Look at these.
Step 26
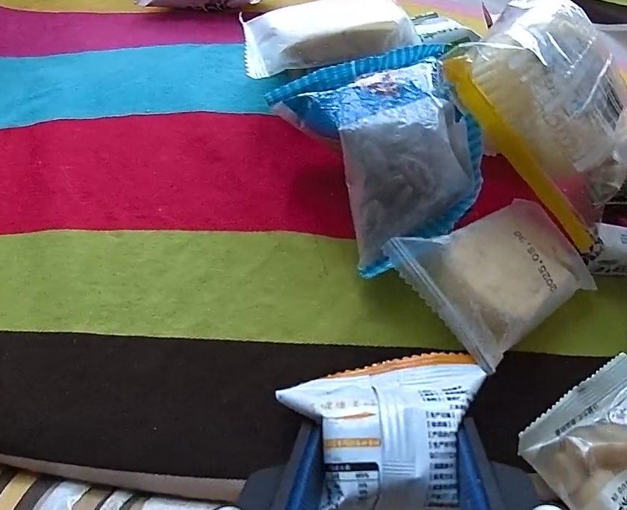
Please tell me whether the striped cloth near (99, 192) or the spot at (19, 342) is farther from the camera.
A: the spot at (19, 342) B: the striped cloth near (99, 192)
B

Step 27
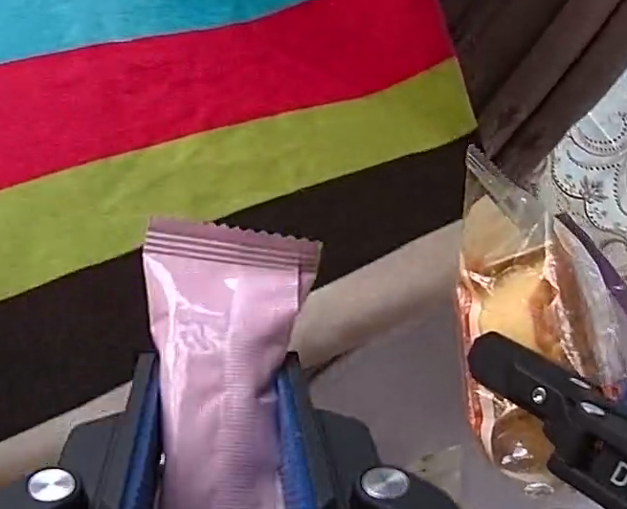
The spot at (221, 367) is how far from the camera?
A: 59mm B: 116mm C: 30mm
B

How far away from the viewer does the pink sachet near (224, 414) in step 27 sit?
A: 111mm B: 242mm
A

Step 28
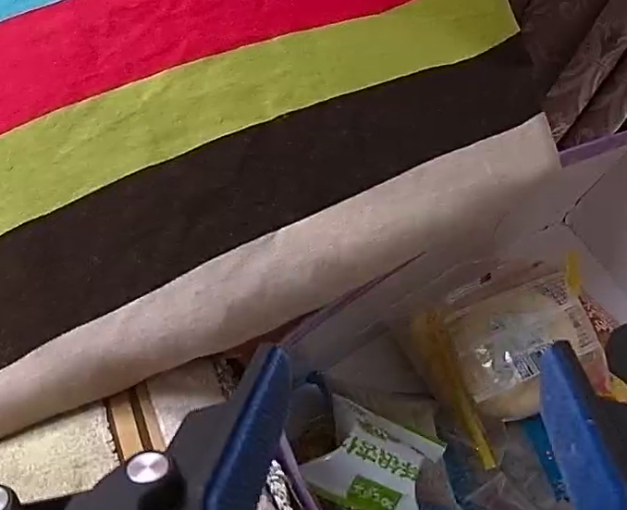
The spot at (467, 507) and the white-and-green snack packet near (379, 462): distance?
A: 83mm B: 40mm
A

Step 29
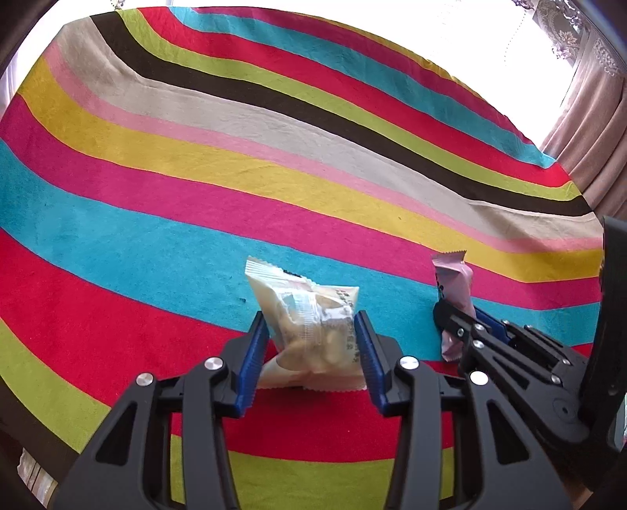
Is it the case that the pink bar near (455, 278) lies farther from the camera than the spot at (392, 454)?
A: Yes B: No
A

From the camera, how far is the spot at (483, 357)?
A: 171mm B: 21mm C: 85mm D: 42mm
C

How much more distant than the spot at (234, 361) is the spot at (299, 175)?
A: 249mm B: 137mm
B

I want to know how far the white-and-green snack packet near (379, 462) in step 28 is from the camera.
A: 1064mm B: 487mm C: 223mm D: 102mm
C

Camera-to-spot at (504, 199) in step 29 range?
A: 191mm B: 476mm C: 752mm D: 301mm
D

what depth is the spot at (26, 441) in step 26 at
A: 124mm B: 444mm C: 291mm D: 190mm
A

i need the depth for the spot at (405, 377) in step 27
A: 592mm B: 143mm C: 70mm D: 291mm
D

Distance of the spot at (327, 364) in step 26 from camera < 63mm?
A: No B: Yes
A

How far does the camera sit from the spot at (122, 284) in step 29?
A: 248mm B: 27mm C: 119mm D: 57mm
C

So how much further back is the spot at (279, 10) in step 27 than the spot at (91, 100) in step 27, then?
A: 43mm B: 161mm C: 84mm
C

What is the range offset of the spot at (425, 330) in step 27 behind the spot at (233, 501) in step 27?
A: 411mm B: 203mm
B

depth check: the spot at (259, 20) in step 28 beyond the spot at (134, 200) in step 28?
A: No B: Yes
B

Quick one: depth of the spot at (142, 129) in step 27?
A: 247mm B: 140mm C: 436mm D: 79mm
A

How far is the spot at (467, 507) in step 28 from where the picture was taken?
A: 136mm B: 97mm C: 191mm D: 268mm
D

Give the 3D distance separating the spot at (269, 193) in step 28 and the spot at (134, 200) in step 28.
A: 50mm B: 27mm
A

